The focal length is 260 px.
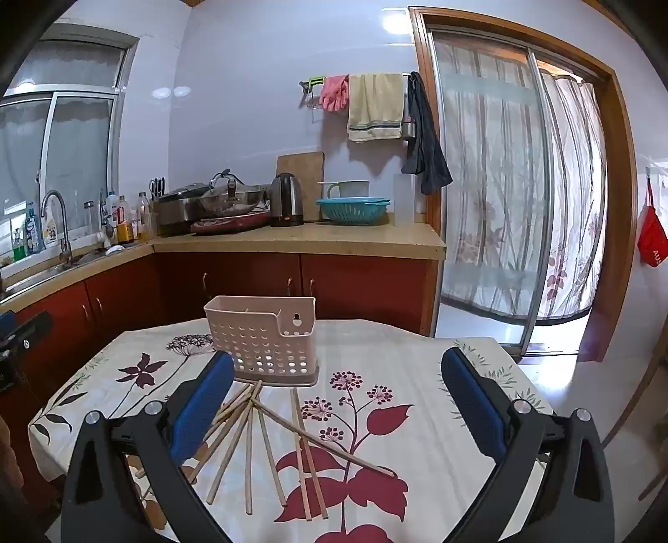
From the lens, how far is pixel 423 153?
3.131ft

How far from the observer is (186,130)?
1314mm

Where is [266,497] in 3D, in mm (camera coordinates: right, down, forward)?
(-82, 255, 215)

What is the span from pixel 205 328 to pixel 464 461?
2.185ft

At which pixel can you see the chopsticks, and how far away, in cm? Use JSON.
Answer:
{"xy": [267, 451], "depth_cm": 28.4}

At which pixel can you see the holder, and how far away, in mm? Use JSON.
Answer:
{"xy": [263, 334], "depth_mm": 390}

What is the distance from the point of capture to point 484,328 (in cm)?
140.1

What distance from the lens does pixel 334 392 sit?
408 mm

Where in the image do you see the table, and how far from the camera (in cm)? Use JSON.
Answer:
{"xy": [418, 355], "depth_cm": 49.9}

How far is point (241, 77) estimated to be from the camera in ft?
3.647

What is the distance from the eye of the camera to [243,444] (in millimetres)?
293

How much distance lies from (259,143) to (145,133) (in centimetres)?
90.8

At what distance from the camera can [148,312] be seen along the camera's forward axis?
909mm

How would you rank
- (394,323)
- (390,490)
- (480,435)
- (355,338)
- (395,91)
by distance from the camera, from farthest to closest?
(395,91) > (394,323) > (355,338) > (390,490) > (480,435)

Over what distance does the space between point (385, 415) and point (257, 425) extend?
0.196 m

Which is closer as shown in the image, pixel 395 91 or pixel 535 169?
pixel 395 91

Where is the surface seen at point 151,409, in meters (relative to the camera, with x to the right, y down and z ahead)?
(-0.059, 0.041, 0.059)

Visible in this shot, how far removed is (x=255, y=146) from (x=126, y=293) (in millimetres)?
1008

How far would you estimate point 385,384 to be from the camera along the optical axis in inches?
16.65

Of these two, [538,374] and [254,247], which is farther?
[538,374]
